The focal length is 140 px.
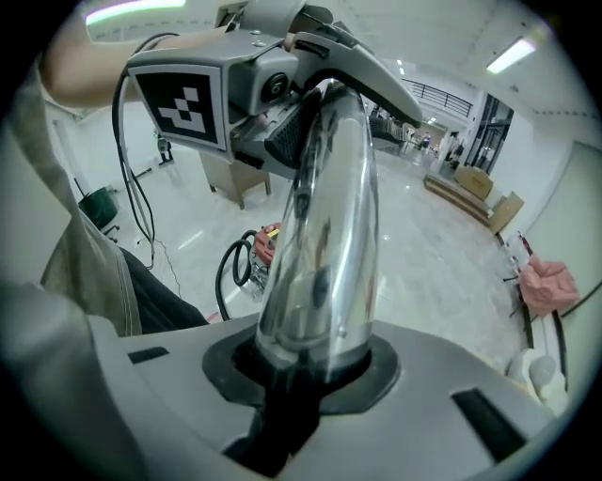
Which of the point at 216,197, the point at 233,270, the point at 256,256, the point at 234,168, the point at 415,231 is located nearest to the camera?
the point at 256,256

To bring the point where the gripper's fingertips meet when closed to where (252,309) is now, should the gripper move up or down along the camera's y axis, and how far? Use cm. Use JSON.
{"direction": "down", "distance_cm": 36.7}

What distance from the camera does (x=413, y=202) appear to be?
73.75 inches

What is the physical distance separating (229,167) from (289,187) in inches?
33.58

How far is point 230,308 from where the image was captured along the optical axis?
78.1cm

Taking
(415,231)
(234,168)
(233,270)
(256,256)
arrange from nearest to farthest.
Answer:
(256,256) → (233,270) → (234,168) → (415,231)

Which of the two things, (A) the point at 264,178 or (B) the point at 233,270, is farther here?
(A) the point at 264,178

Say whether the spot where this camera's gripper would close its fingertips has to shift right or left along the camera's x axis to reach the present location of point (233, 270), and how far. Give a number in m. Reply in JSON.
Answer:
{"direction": "left", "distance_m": 0.490}

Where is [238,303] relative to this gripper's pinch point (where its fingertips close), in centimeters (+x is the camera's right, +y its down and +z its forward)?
(-39.5, 34.4, 70.1)

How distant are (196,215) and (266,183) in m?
0.896

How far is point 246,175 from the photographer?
1.344 m

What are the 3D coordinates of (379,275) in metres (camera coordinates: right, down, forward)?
(0.589, 0.272, 1.006)

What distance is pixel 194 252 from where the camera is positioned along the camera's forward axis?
1.042 metres

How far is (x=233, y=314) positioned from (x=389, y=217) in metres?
1.791

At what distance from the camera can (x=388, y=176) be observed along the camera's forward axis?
252.6 cm

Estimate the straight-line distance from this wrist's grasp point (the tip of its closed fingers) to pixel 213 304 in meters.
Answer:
0.950

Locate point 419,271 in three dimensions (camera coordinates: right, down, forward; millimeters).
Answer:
(1030, 270, 1038)

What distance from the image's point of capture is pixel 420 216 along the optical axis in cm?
162.5

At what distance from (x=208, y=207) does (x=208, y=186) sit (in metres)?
0.628

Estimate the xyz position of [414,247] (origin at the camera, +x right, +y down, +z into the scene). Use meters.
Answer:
(1.122, 0.072, 1.228)

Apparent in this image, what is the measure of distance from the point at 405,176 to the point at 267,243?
3.647 m

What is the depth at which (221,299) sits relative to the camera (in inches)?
31.68

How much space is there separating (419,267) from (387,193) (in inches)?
51.92

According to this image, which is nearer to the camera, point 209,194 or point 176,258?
point 176,258

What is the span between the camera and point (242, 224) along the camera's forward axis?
51.21 inches

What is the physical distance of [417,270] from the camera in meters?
1.044

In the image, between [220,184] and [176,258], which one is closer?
[176,258]
